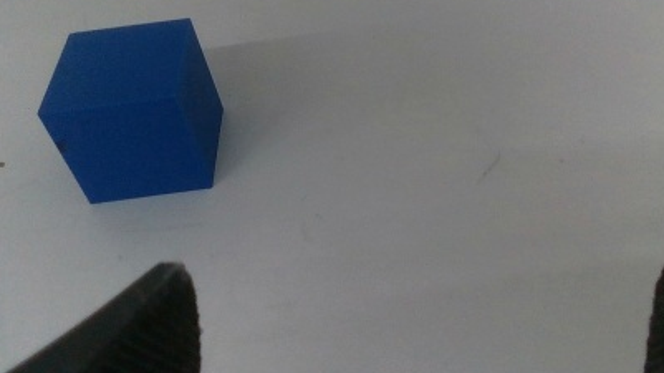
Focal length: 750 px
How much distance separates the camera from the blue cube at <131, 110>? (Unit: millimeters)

276

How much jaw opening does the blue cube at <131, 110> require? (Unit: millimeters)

74

